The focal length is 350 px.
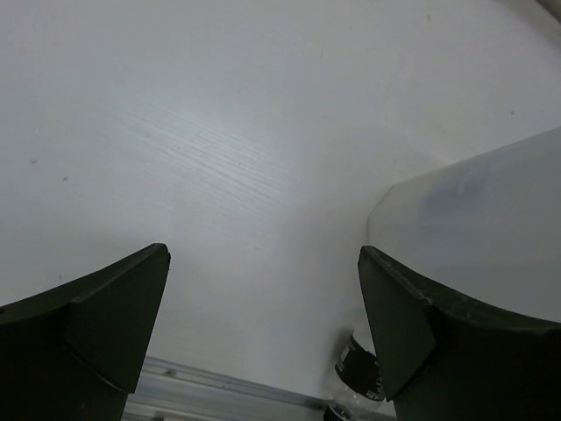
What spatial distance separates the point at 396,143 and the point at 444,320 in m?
0.41

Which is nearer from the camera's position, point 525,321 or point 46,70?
point 525,321

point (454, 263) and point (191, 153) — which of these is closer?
point (454, 263)

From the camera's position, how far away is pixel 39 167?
30.1cm

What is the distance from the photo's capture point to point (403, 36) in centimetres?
46.1

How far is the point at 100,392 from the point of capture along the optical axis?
3.66 inches

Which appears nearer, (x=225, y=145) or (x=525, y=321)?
(x=525, y=321)

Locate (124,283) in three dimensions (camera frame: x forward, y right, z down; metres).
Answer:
(0.107, -0.047, 0.022)

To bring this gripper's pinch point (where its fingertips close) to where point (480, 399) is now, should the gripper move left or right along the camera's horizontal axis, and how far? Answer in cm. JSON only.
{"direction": "right", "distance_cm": 4.5}

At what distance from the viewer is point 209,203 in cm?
35.4

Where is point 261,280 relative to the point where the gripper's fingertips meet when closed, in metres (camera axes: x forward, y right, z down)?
(0.220, -0.008, 0.054)

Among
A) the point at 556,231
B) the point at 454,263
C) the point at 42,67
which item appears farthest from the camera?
the point at 42,67

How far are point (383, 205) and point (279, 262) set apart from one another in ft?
0.47

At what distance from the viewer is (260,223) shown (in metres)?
0.37

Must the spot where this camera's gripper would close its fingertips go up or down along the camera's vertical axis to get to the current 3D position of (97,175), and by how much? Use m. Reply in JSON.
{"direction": "up", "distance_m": 0.052}

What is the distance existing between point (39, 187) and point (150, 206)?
0.311 feet

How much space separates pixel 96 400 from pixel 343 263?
1.117 ft

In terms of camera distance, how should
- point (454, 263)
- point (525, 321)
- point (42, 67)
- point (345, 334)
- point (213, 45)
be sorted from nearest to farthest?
point (525, 321)
point (454, 263)
point (42, 67)
point (213, 45)
point (345, 334)

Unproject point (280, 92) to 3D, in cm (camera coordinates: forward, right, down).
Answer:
(39.0, 0.7, -13.7)

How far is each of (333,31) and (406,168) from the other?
196 millimetres

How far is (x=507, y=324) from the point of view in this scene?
0.06 m

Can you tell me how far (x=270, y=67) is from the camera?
1.268 ft

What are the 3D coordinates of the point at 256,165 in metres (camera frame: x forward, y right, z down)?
(0.375, -0.019, -0.053)

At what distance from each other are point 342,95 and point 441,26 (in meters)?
0.21

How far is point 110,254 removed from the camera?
318 millimetres

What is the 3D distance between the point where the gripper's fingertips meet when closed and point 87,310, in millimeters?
76

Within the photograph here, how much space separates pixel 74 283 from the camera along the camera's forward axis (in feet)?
0.32
